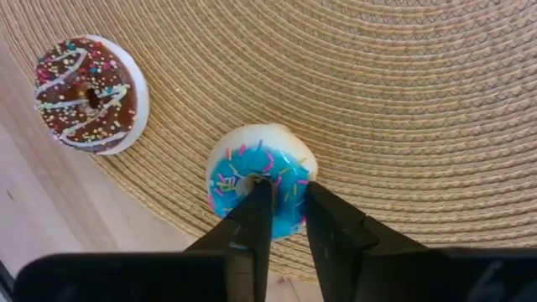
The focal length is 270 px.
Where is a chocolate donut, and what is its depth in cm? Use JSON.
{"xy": [92, 96], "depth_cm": 11.3}
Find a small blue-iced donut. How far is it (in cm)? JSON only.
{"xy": [260, 151], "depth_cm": 10.1}
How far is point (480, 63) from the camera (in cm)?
9.2
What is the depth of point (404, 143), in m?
0.10
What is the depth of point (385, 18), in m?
0.09
